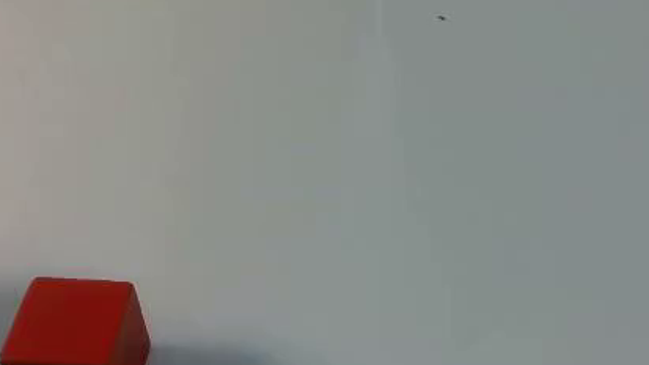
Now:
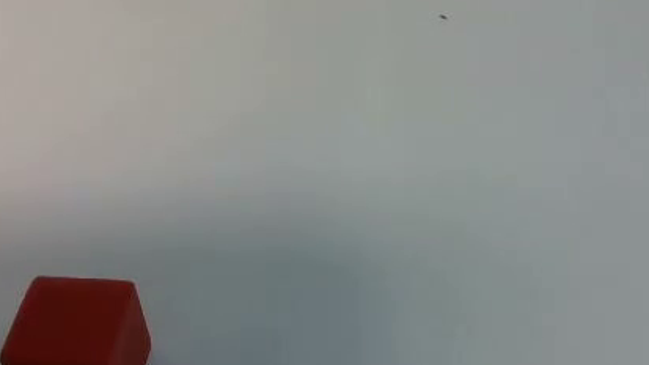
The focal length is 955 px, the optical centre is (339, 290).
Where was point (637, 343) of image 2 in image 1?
[635, 343]
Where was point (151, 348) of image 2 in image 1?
[151, 348]
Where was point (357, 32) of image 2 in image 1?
[356, 32]
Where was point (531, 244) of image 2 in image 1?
[530, 244]
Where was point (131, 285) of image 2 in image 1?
[129, 286]
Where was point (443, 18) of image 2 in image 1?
[442, 18]
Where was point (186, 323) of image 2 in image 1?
[185, 323]
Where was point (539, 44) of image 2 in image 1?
[538, 45]
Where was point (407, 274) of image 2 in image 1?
[406, 274]
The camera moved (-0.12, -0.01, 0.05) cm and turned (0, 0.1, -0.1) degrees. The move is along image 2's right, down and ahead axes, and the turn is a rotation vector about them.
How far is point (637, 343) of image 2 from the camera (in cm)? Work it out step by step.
Same point in image 1: (635, 343)
Lens distortion: small
With the camera's turn undone = (635, 343) rotated by (0, -0.1, 0.1) degrees = (633, 343)
Disparity in x = 633 - 637 = -4 px, too small to triangulate
Depth ≈ 48.1 cm
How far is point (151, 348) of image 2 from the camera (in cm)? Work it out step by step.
Same point in image 1: (151, 348)
Lens distortion: small
With the camera's turn undone = (151, 348) rotated by (0, -0.1, 0.1) degrees = (149, 348)
Disparity in x = 149 - 151 = -2 px, too small to triangulate
Depth ≈ 48.7 cm
